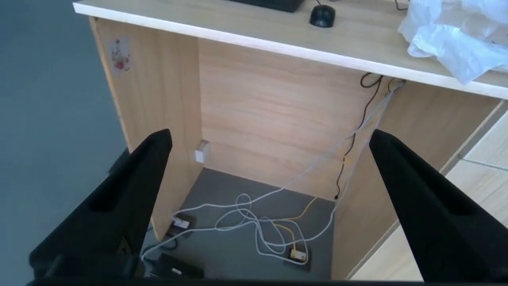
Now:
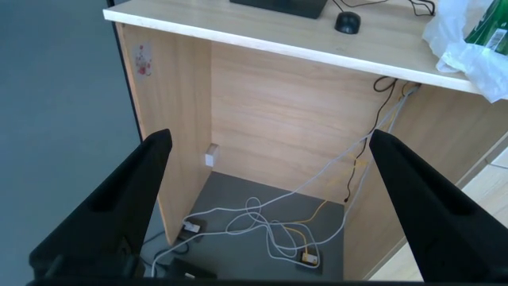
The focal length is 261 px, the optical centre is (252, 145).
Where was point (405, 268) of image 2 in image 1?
[386, 265]
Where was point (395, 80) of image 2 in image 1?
[381, 76]
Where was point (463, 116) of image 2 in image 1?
[442, 111]
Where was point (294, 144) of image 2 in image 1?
[283, 141]
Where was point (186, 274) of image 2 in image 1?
[172, 269]
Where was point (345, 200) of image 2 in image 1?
[335, 197]
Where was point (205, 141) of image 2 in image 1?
[195, 138]
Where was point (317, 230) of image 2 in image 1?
[306, 227]
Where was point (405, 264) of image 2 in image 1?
[386, 262]
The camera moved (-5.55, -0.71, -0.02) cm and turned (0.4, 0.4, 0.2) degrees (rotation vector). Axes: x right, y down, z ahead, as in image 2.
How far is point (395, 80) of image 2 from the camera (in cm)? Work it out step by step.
In image 1: (381, 76)
Lens distortion: small
With the camera's turn undone = (381, 76) rotated by (-0.4, -0.4, -0.2) degrees = (378, 78)
Disparity in x = 378 − 395 = -17 px
Pixels from centre = 378 − 252 = 126 px
Depth = (focal length × move right − pixels from centre × move ahead) ÷ disparity = (261 × (-5.55) − 126 × (-0.02)) ÷ (-17) = (-1448.55 − (-2.52)) ÷ (-17) = -1446.03 ÷ (-17) = 85.1 cm
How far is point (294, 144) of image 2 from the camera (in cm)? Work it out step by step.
In image 1: (283, 141)
Lens distortion: small
With the camera's turn undone = (283, 141) rotated by (-0.4, -0.4, -0.2) degrees = (281, 143)
Disparity in x = 281 − 294 = -13 px
Pixels from centre = 281 − 252 = 29 px
Depth = (focal length × move right − pixels from centre × move ahead) ÷ disparity = (261 × (-5.55) − 29 × (-0.02)) ÷ (-13) = (-1448.55 − (-0.58)) ÷ (-13) = -1447.97 ÷ (-13) = 111.4 cm
